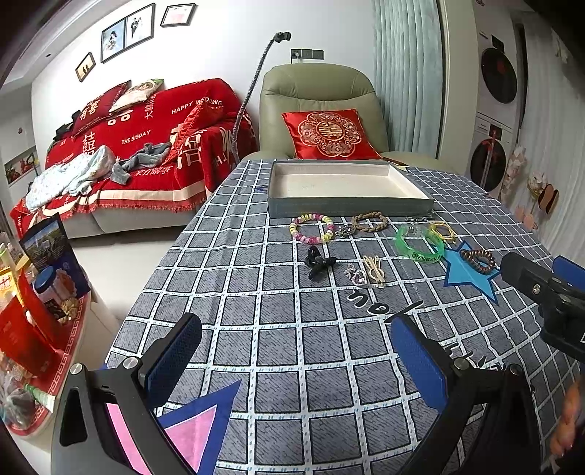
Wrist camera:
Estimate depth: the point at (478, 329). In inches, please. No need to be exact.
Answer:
7 in
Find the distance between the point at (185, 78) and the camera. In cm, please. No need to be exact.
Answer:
129 cm
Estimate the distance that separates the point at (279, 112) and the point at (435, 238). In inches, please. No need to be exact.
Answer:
45 in
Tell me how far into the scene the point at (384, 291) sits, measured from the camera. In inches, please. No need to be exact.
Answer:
9 in
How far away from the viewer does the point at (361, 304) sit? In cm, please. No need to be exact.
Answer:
22 cm
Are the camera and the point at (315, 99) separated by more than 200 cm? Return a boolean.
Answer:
False
